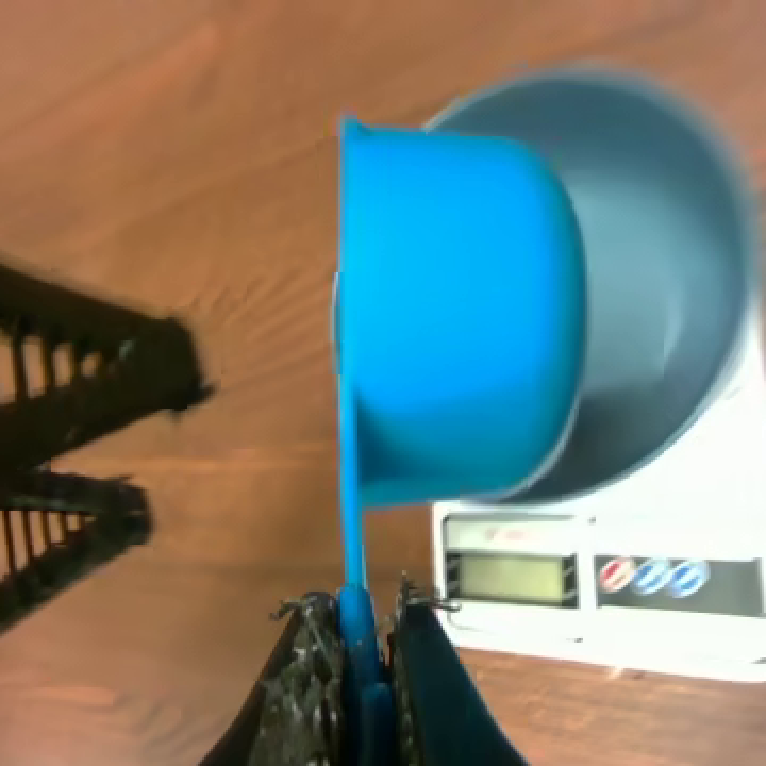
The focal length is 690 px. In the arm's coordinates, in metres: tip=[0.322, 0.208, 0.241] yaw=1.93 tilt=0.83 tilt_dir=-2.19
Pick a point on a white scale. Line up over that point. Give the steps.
White scale: at (626, 575)
Spot straight below the gripper: (679, 573)
Offset right in the image ~ -0.022 m
Offset up in the image ~ -0.001 m
Image right, in the arm's axes = (cos(yaw), sin(yaw)) = (cos(1.93), sin(1.93)) = (-0.352, 0.936)
Image up, in the arm's axes = (-sin(yaw), cos(yaw)) = (-0.936, -0.352)
Move = offset right * image right + offset up * image up = -0.022 * (-0.352, 0.936) + (-0.001) * (-0.936, -0.352) = (0.009, -0.020) m
Goal = tip + move = (0.322, 0.208) + (0.009, -0.020) = (0.331, 0.188) m
Distance to move = sqrt(0.009**2 + (-0.020)**2) = 0.022 m
Already lined up (within 0.02 m)? 0.022 >= 0.02, so no
